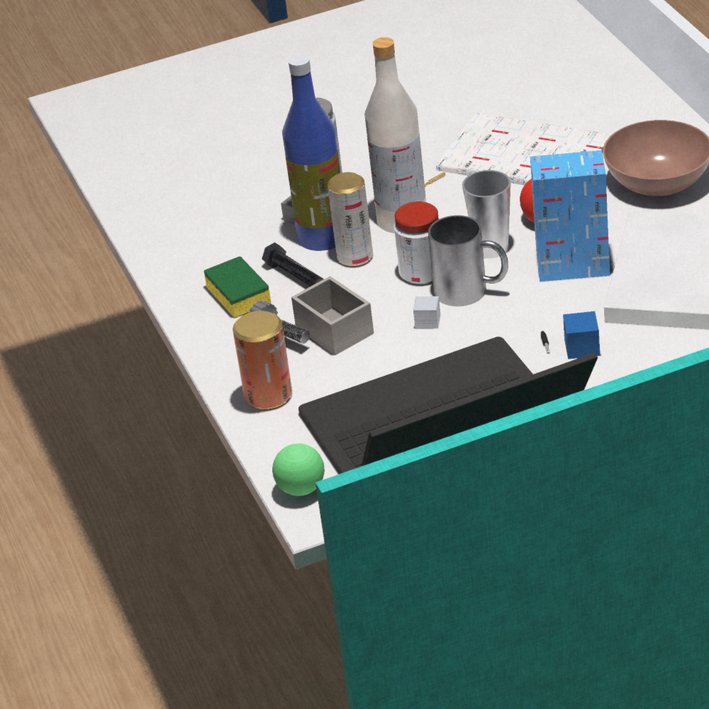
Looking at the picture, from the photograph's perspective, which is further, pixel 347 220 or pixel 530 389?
pixel 347 220

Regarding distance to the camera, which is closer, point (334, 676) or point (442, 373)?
point (442, 373)

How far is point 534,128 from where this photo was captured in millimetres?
3489

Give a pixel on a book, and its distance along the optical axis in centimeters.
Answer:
[512,145], 345.7 centimeters

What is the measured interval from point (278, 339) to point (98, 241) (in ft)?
5.636

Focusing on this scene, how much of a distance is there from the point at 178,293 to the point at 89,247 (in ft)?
4.537

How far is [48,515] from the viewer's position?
3956mm

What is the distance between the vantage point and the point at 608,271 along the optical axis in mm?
3178

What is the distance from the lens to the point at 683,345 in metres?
3.042

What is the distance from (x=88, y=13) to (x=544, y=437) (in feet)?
10.148

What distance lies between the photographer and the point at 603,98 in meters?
3.556

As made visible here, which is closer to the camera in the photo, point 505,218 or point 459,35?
point 505,218

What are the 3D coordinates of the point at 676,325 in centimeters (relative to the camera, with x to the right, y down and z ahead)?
(43.8, -3.9, 307.3)

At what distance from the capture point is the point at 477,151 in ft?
11.334

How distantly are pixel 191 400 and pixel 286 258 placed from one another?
0.963 meters

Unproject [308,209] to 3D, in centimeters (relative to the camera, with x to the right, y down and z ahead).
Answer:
(-6.7, -21.0, 326.2)

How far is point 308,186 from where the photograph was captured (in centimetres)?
323.6

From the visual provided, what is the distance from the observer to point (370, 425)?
2.955 m

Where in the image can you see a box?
(570,215)
